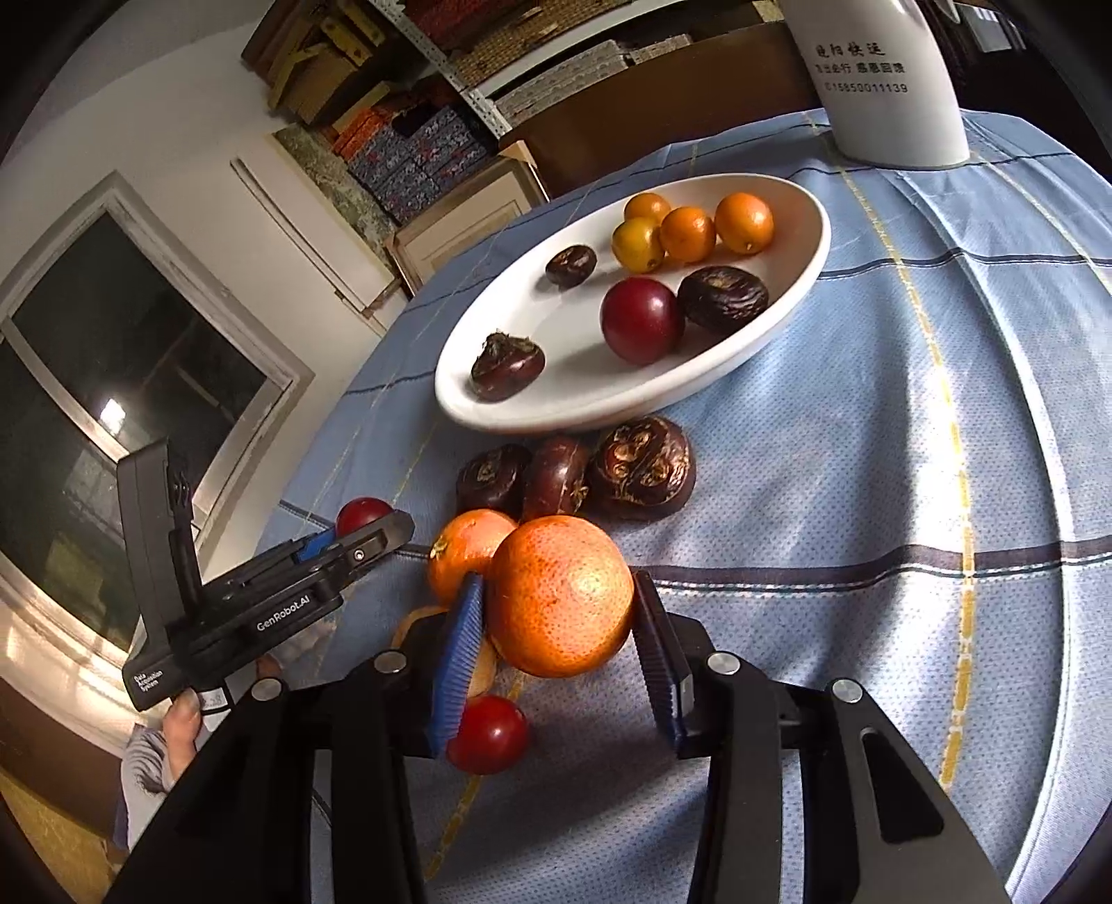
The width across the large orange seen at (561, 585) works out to 3.8 centimetres.
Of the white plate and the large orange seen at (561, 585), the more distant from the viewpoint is the white plate.
